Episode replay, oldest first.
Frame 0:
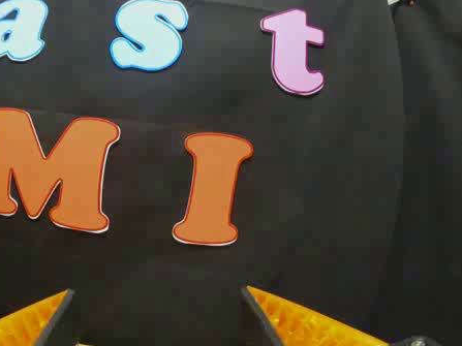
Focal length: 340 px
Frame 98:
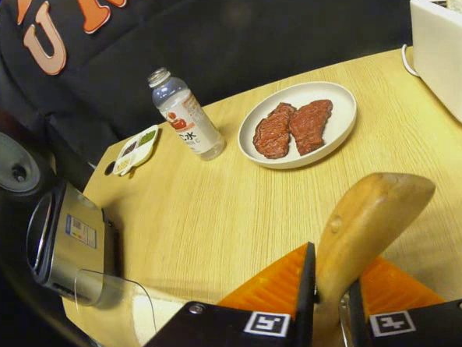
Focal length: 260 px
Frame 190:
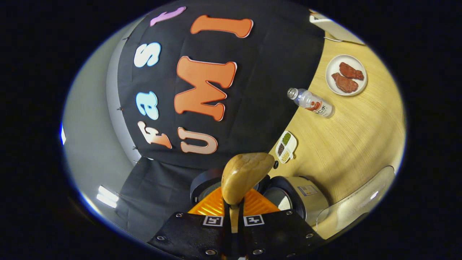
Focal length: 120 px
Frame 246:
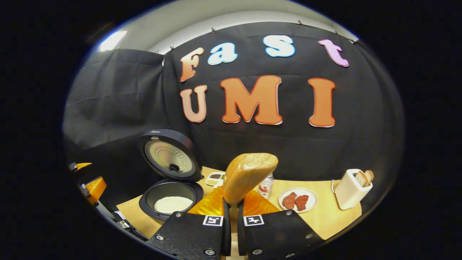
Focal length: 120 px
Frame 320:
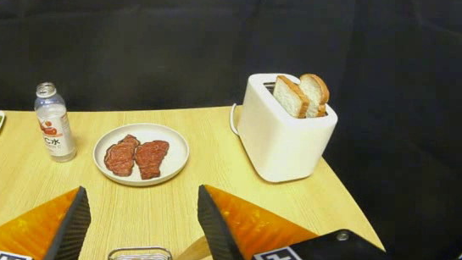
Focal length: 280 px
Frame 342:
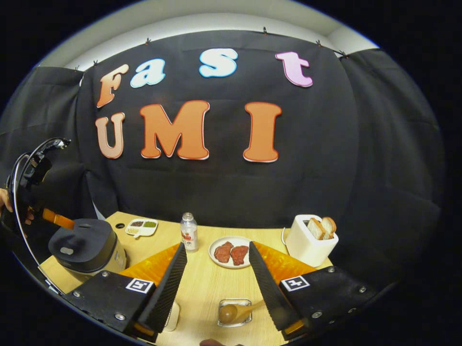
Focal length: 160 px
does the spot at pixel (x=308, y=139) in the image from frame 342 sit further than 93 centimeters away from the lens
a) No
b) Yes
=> a)
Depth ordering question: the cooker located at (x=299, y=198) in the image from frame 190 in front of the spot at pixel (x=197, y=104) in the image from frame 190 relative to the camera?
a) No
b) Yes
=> b)
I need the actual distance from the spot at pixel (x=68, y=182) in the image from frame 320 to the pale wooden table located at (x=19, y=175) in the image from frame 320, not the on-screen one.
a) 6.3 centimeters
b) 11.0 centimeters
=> b)
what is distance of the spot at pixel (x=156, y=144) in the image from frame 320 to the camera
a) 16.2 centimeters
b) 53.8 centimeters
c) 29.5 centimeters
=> b)
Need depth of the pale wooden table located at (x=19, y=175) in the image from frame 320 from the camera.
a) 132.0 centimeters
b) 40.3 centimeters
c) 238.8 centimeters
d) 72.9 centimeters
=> b)
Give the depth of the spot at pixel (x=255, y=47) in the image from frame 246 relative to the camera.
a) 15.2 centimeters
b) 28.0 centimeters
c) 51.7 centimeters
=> c)
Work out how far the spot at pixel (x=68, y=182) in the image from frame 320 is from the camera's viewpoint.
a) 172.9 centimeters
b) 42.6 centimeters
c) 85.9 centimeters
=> b)
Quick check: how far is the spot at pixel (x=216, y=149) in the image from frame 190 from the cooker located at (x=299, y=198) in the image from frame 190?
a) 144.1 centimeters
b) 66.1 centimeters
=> b)
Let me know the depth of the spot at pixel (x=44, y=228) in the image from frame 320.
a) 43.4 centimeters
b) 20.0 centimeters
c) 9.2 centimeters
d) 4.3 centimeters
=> c)
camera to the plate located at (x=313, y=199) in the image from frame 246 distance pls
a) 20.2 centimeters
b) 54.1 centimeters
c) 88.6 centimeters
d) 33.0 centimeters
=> d)
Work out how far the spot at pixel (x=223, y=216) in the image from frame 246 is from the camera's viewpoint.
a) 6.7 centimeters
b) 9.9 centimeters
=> a)
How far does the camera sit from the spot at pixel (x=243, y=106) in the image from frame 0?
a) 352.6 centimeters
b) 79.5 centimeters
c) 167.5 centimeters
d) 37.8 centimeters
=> b)
